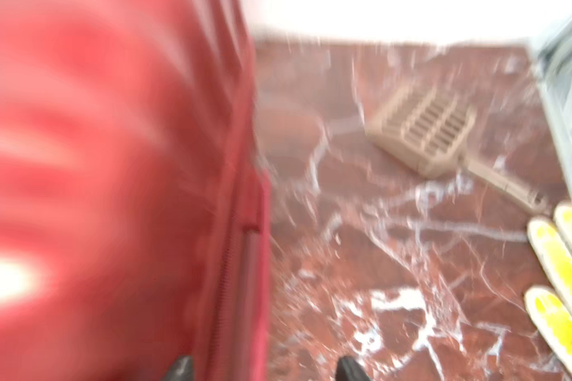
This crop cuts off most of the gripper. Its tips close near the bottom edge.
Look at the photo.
How should the jaws travel relative to themselves to get to the tan slotted scoop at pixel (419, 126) (millimeters)? Use a full sentence.
Move the gripper 174 mm to the right, 23 mm up and 258 mm forward.
